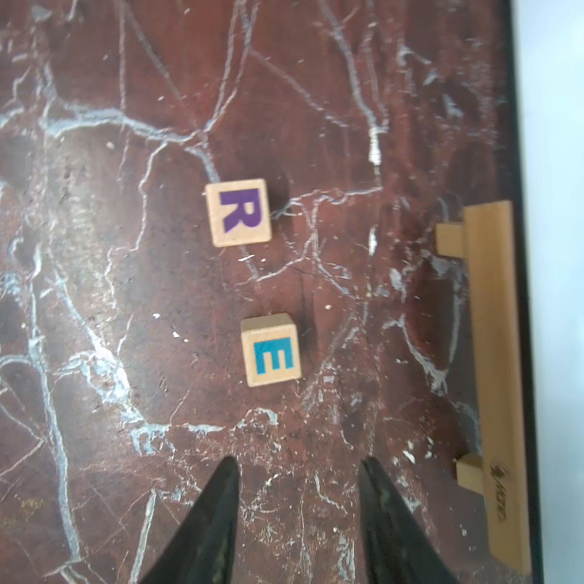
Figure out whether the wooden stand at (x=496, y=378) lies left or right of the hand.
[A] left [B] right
B
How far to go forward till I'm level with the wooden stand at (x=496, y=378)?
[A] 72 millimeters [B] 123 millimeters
A
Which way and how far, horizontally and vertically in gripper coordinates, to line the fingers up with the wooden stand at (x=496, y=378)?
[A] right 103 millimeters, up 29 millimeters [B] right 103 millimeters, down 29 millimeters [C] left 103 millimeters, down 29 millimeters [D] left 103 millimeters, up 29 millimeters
B
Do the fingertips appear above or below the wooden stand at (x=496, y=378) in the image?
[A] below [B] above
A
